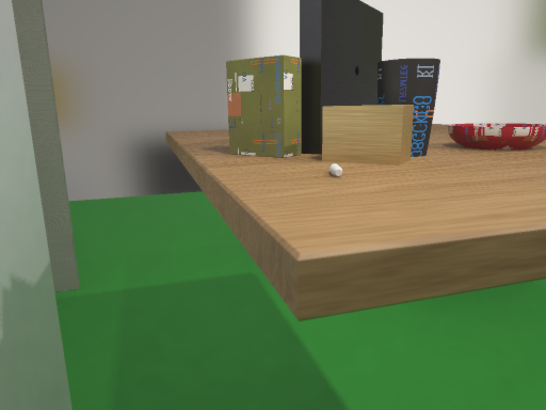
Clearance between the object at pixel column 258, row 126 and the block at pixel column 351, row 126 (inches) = 2
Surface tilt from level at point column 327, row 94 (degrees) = 90
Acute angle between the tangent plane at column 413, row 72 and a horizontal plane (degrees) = 88
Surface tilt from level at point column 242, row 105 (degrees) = 90
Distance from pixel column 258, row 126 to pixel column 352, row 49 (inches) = 7
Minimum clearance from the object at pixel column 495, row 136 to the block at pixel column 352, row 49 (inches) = 5
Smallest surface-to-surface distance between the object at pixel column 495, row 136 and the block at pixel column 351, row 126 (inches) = 6
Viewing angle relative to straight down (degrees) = 77
